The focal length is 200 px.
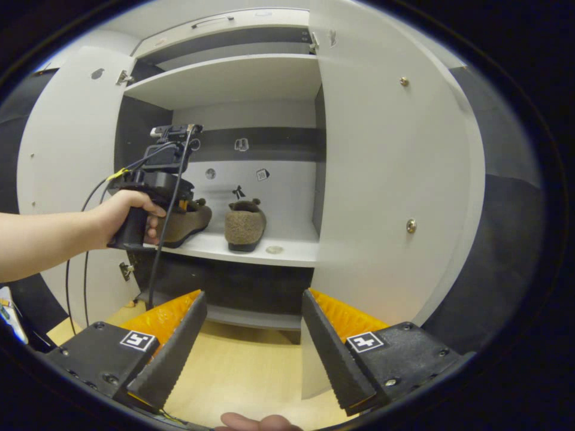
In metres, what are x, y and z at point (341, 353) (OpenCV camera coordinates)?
(0.030, 0.072, 0.065)

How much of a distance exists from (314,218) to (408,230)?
1.483ft

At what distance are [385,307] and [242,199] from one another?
1.798 ft

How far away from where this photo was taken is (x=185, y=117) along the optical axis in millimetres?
522

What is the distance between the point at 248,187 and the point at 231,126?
9.30 inches

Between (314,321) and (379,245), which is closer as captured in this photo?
(314,321)

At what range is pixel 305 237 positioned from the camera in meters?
0.461

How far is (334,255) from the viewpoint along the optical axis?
0.790 feet

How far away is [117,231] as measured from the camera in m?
0.174

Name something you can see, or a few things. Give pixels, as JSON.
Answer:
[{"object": "wooden floor", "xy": [241, 377]}]

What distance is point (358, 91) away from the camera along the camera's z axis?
0.469 ft

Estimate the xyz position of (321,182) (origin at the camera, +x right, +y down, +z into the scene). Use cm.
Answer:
(8.6, -9.1, 46.0)

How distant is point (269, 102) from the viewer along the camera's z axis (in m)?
0.510

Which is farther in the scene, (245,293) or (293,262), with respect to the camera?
(245,293)

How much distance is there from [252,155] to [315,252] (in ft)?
1.244

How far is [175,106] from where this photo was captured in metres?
0.471

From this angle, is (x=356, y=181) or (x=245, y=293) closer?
(x=356, y=181)

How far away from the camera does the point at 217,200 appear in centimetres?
59.7
